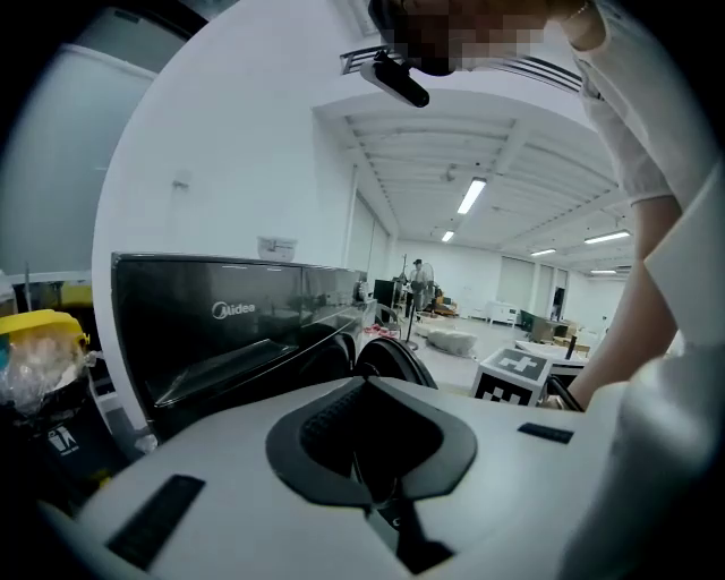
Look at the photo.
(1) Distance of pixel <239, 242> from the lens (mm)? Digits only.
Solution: 909
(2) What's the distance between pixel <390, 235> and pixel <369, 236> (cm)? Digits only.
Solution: 131.8
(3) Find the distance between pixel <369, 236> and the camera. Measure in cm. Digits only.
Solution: 372.4
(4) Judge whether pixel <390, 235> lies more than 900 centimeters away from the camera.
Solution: no
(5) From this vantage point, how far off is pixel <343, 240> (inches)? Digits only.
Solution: 90.2
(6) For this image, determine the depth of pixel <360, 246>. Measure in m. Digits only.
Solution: 3.292
